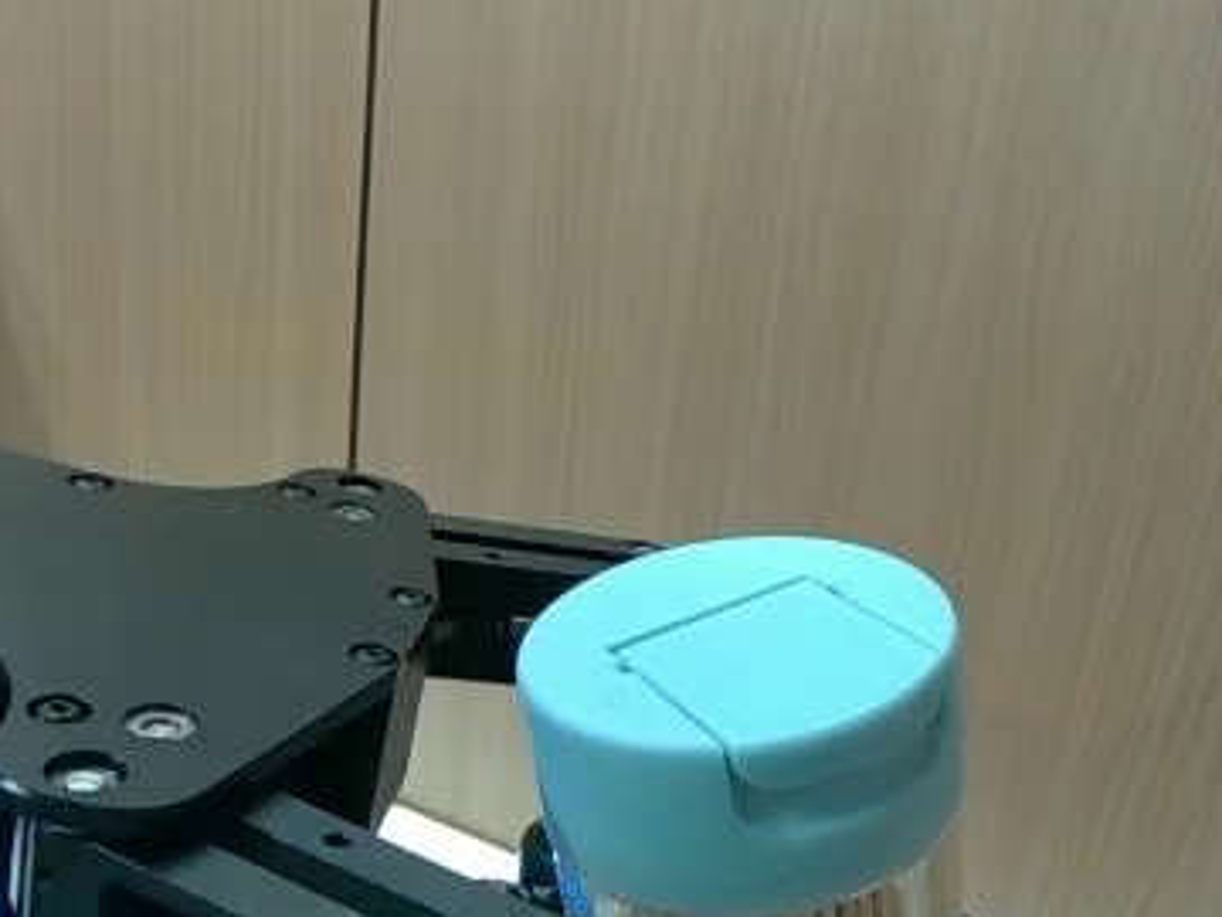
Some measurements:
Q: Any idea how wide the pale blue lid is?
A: 41 mm
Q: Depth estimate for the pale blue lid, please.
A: 123 mm
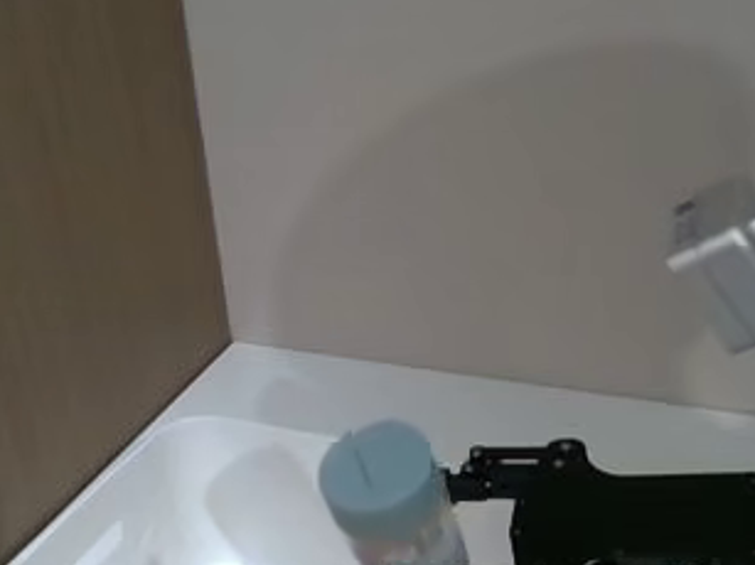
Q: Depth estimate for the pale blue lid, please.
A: 391 mm
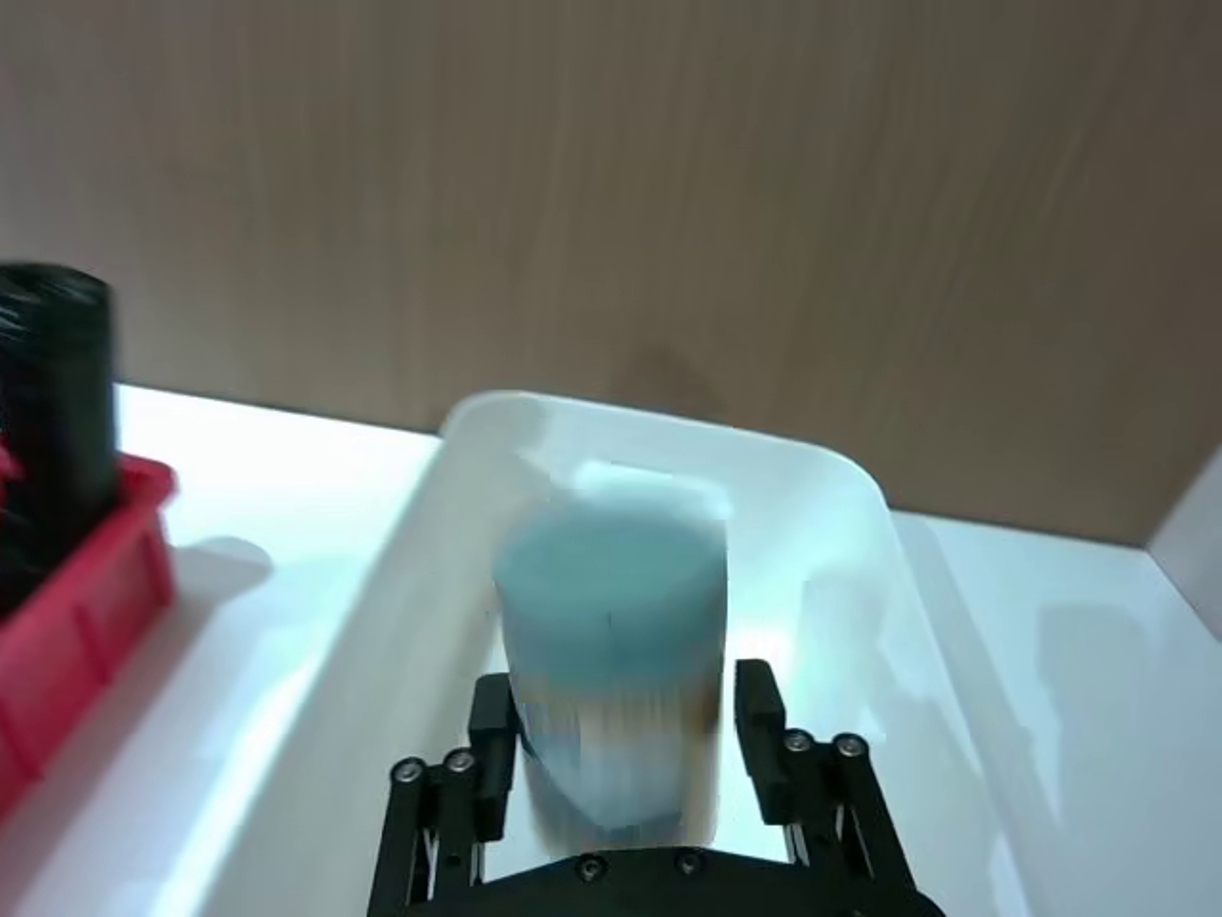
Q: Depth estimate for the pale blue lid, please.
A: 124 mm
